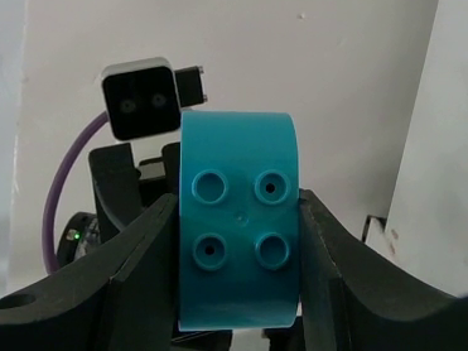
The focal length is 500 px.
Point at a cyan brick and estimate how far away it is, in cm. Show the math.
Position in the image: (237, 225)
Endpoints: (239, 113), (239, 328)
Apparent size = 328 - 113 = 215 px
Actual size ~ 5.8 cm
Distance = focal length * actual size / apparent size = 500 * 5.8 / 215 = 13.5 cm
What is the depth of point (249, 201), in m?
0.128
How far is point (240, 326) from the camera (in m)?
0.129
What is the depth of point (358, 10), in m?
0.698
